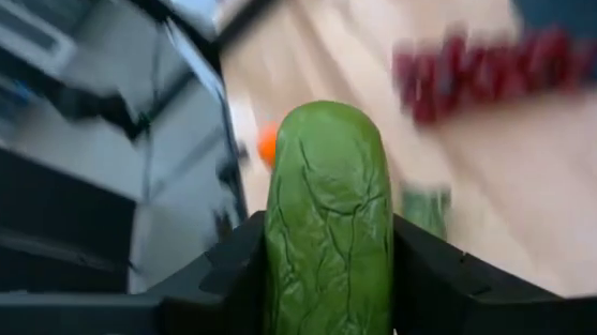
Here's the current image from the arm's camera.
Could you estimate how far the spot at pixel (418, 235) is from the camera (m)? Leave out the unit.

0.085

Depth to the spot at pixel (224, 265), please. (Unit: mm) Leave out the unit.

68

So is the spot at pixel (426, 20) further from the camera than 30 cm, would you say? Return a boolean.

True

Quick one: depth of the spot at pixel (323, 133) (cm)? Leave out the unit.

8.7

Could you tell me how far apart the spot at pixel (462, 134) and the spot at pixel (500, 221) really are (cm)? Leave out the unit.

7.9

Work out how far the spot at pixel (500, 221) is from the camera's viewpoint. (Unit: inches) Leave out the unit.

9.8

